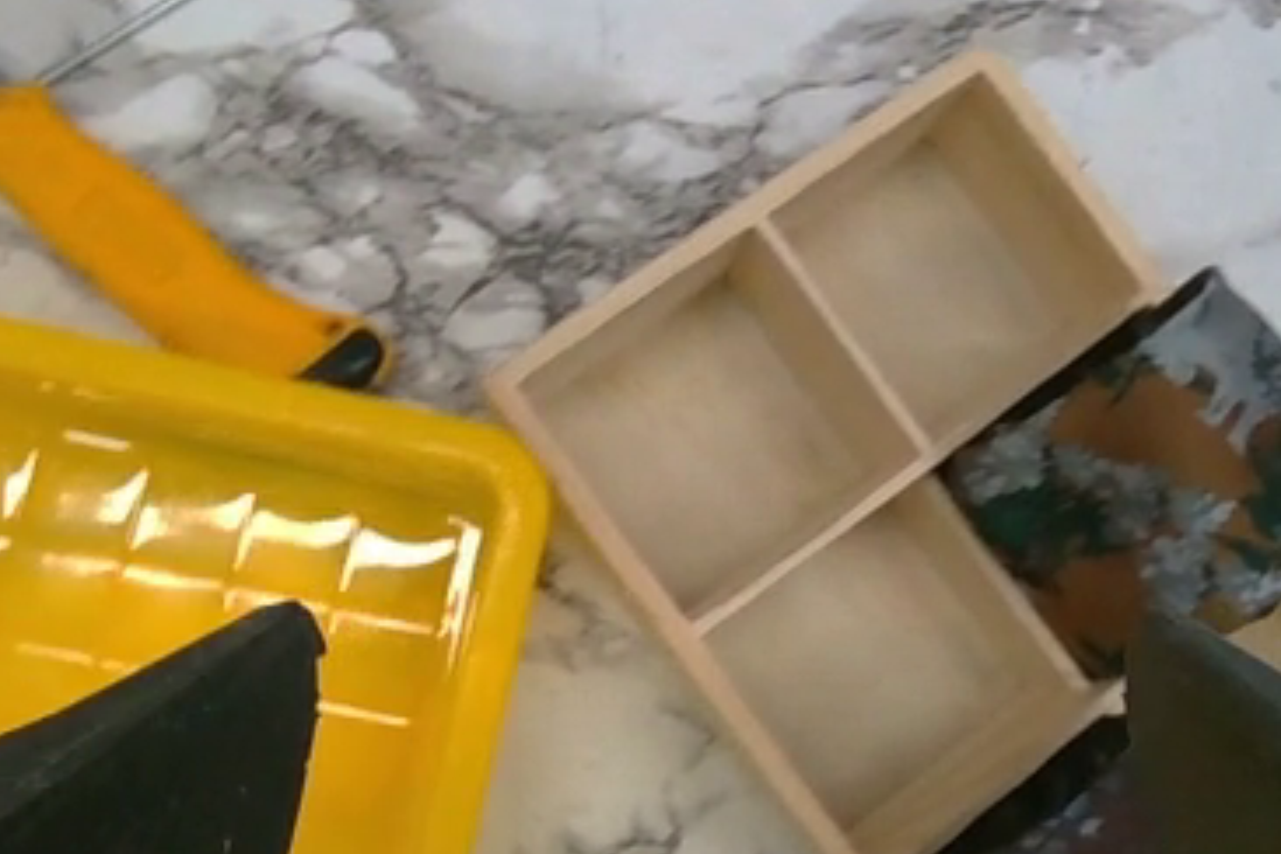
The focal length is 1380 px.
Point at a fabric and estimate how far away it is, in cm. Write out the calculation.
Location: (1177, 470)
Edge pixels: (1078, 363), (1267, 611)
Span in pixels = sqrt((1267 - 1078)^2 + (611 - 363)^2) = 312 px
Actual span: about 7.1 cm
Distance = focal length * actual span / span in pixels = 1380 * 7.1 / 312 = 31.4 cm
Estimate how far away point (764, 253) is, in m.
0.352
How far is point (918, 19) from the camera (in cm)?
41.4
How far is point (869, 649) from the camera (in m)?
0.387
